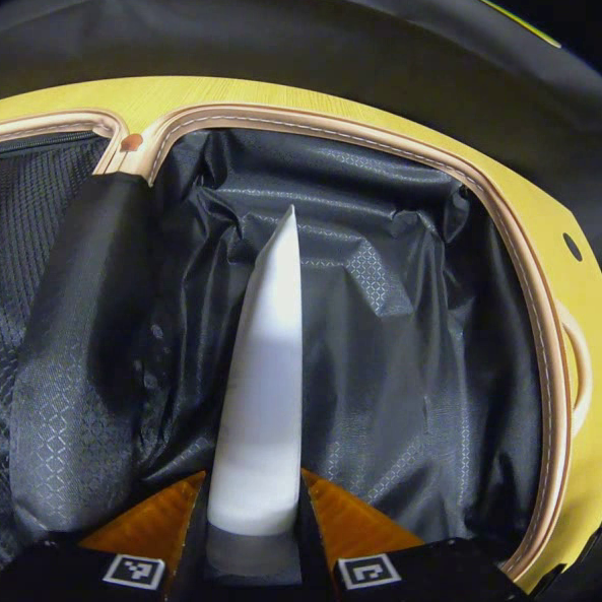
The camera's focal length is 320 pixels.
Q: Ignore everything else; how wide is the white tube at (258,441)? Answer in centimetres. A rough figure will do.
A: About 3 centimetres
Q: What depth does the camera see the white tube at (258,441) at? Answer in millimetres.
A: About 123 millimetres
